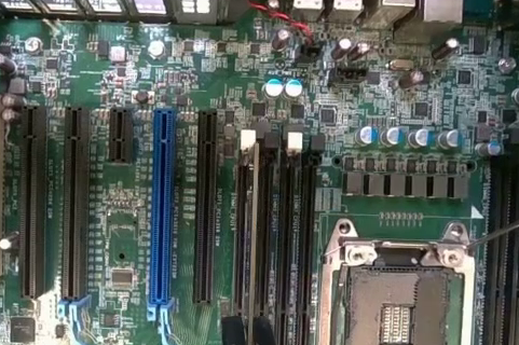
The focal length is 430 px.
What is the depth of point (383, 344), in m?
0.207
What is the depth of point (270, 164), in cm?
19.8
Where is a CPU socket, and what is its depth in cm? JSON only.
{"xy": [398, 308], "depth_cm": 20.7}
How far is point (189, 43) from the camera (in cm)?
20.2
